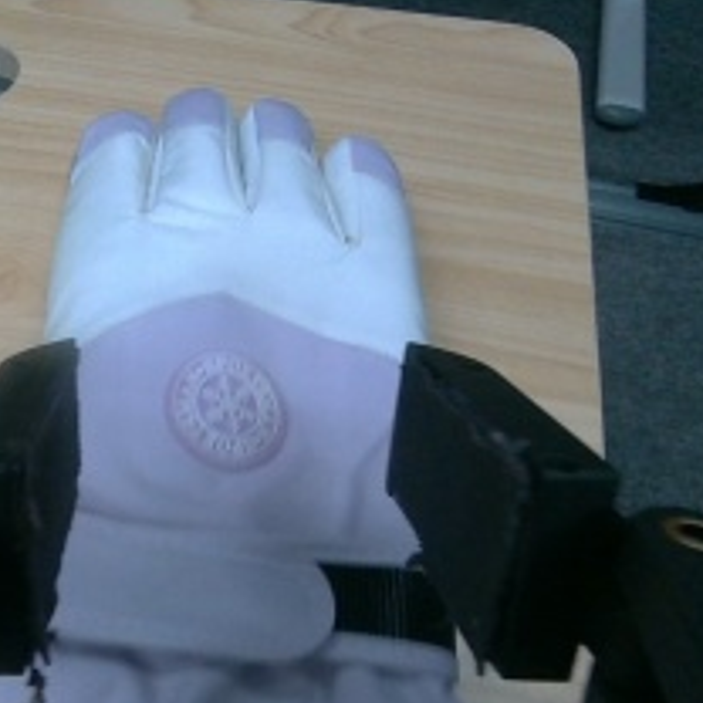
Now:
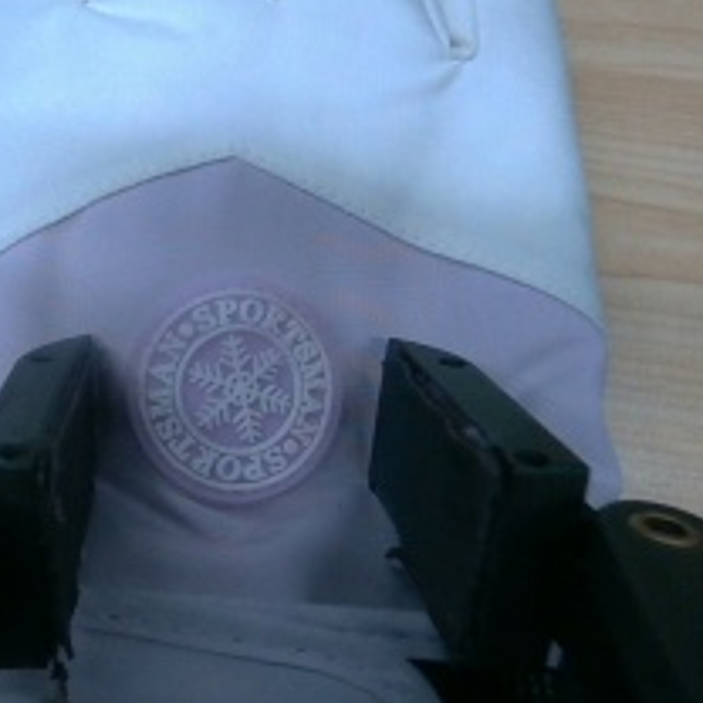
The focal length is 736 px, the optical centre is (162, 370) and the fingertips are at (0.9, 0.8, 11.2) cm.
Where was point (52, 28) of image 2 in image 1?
[126, 230]
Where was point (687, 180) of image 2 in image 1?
[501, 330]
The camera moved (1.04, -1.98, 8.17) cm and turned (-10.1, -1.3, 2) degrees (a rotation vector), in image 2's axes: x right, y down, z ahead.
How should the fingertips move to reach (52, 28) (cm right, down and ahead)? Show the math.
Same point in image 1: (126, 230)
Lens distortion: small
With the camera's turn undone = (126, 230) rotated by (10.1, 1.3, -2) degrees = (134, 91)
Parallax in x = 134 − 52 = 82 px
Pixels from centre = 134 − 162 = -28 px
Depth = (focal length × move right − pixels from centre × move ahead) / parallax = (736 × 1.04 − (-28) × 8.17) / 82 = (765.44 − (-228.76)) / 82 = 994.2 / 82 = 12.1 cm
Right of the camera = (x − centre x) × depth / focal length = (52 − 162) × 12.1 / 736 = -1.8 cm
Down from the camera = (y − centre y) × depth / focal length = (28 − 370) × 12.1 / 736 = -5.6 cm
From the fingertips = (right, down, depth) − fingertips = (-1.8, -5.6, 12.1) − (0.9, 0.8, 11.2) = (-2.7, -6.4, 0.9) cm
Between the fingers? no
